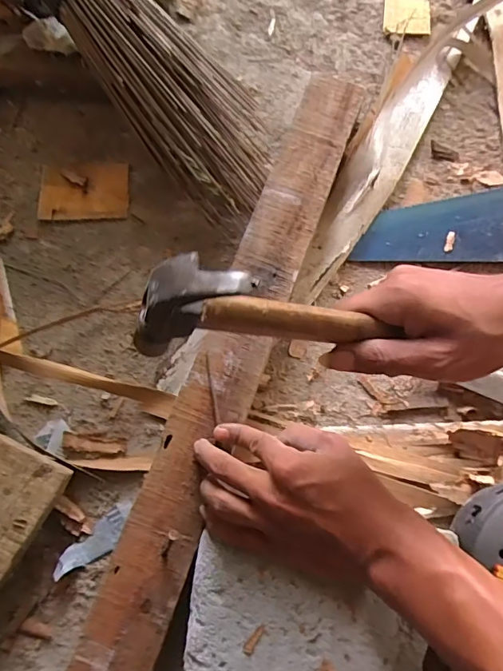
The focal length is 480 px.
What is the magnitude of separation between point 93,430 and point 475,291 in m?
0.332

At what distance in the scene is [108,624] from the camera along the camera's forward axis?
0.352 meters

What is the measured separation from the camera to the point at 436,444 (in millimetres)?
429

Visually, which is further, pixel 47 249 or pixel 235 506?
pixel 47 249

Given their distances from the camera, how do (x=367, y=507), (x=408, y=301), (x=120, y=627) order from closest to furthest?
(x=408, y=301) → (x=367, y=507) → (x=120, y=627)

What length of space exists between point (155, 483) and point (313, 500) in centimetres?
13.6

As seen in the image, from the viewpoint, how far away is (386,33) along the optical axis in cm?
56.8

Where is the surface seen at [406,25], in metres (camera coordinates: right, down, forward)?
(0.184, -0.369, 0.569)

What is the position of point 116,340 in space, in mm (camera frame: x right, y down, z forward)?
(-129, 5, 459)

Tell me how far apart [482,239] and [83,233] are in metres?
0.407

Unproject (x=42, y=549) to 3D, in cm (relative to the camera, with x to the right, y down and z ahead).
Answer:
(-17.7, 18.1, 40.5)

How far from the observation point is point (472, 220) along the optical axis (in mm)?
495

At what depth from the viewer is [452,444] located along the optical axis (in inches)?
16.82

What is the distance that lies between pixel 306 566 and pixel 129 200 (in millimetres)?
382

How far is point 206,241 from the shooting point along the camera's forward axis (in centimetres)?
48.8

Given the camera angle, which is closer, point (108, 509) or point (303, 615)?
point (303, 615)

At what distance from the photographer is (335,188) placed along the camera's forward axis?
1.620 ft

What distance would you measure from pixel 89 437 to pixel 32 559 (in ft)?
0.353

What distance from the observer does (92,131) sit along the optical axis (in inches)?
20.73

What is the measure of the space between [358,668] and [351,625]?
26 millimetres

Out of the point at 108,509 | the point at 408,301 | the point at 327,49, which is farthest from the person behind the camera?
the point at 327,49

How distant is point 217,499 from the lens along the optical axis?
33.3 cm

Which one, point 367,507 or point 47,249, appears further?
point 47,249
